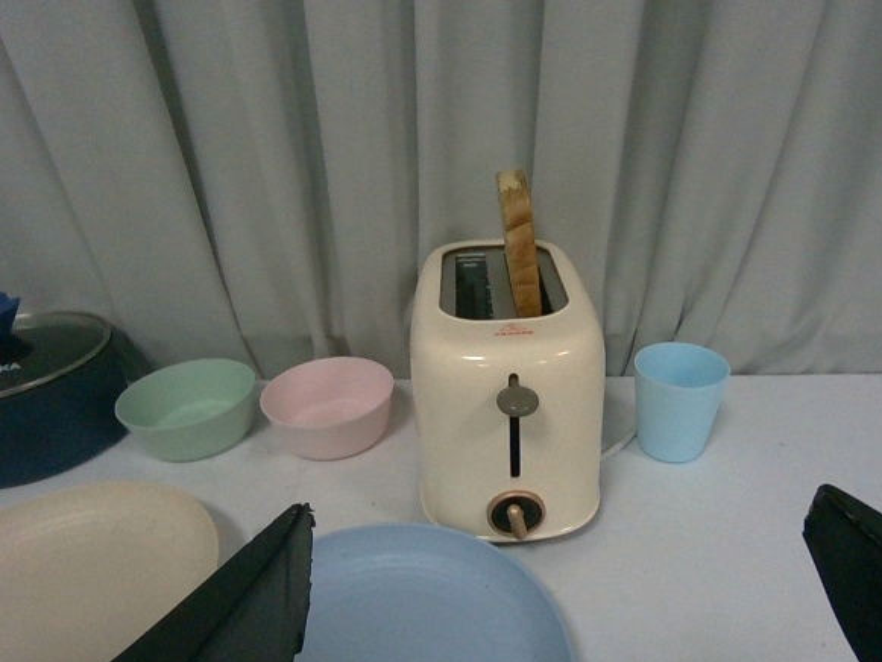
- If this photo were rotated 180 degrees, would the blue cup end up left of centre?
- Yes
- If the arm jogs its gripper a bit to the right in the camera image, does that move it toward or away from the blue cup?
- Toward
